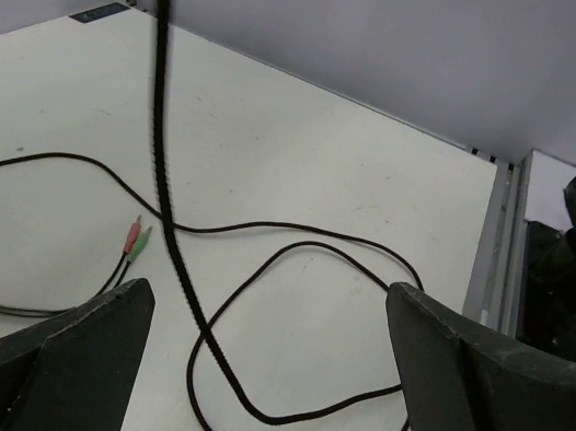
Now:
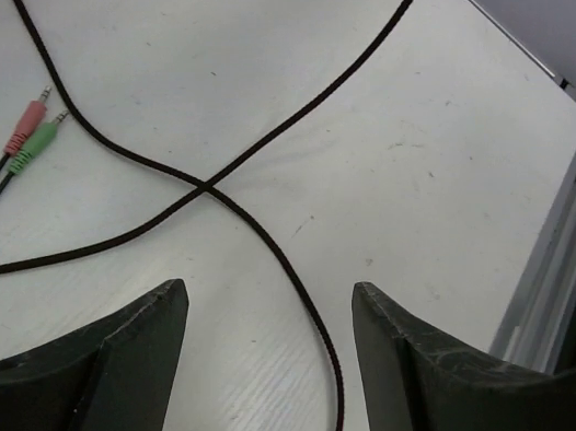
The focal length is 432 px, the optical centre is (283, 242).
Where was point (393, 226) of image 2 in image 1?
[368, 256]
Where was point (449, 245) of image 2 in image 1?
[411, 261]
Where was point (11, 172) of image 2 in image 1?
[128, 261]
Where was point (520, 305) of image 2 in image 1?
[476, 291]
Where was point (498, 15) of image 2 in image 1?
[414, 121]
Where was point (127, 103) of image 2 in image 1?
[184, 215]
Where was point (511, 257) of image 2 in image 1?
[460, 262]
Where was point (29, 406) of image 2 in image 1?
on the gripper
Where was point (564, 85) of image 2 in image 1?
[475, 152]
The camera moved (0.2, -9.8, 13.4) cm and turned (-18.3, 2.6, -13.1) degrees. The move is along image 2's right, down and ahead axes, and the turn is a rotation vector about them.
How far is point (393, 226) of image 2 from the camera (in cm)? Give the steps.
In image 1: (368, 256)
Lens distortion: small
Without the rotation = (368, 256) rotated by (18.3, -2.6, 13.1) degrees = (361, 134)
Shift in y = 134 - 226 = -92 px
Pixels from centre = 134 - 242 = -108 px
Depth = (focal length * move down - pixels from centre * move ahead) / shift = (432 * (-9.8) - (-108) * 13.4) / (-92) = (-4233.6 - (-1447.2)) / (-92) = -2786.4 / (-92) = 30.3 cm
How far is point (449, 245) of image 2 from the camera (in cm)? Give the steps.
In image 1: (411, 261)
Lens distortion: small
Without the rotation = (411, 261) rotated by (18.3, -2.6, 13.1) degrees = (401, 149)
Shift in y = 149 - 245 = -96 px
Pixels from centre = 149 - 242 = -93 px
Depth = (focal length * move down - pixels from centre * move ahead) / shift = (432 * (-9.8) - (-93) * 13.4) / (-96) = (-4233.6 - (-1246.2)) / (-96) = -2987.4 / (-96) = 31.1 cm
